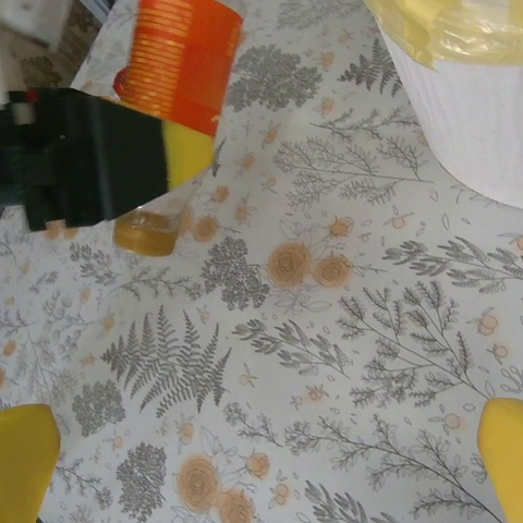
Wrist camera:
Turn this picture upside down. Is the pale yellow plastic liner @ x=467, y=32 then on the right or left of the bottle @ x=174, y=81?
left
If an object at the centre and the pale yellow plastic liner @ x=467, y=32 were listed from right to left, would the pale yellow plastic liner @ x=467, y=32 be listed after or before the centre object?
before
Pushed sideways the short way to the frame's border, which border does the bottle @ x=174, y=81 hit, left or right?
left
